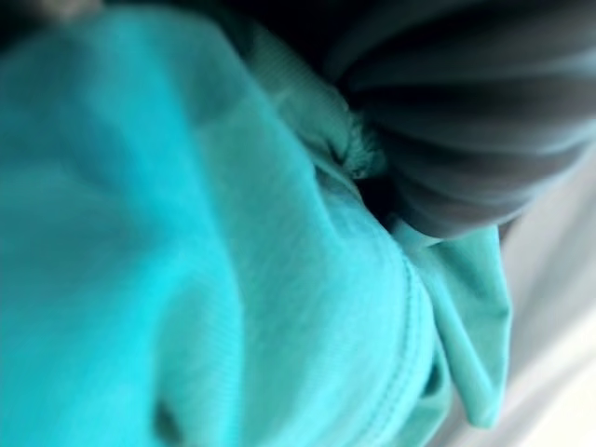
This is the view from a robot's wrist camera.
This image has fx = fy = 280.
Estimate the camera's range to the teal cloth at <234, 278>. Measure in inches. 2.3 inches
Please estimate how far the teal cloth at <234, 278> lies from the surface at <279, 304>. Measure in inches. 0.4 inches
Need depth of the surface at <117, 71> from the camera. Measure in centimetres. 5.0 centimetres
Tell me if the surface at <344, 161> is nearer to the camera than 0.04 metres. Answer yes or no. No
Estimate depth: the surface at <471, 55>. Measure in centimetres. 5.2 centimetres
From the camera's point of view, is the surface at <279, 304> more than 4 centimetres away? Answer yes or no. Yes
